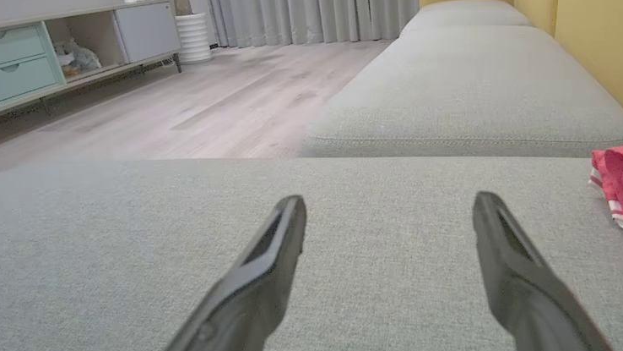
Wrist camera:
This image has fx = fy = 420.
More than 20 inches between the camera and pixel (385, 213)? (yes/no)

No

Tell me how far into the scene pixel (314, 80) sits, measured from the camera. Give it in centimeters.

242.9

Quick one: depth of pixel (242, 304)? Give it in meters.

0.075

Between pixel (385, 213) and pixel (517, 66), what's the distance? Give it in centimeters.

62.0

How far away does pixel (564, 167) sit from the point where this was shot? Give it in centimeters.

38.4

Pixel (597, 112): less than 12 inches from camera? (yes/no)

No

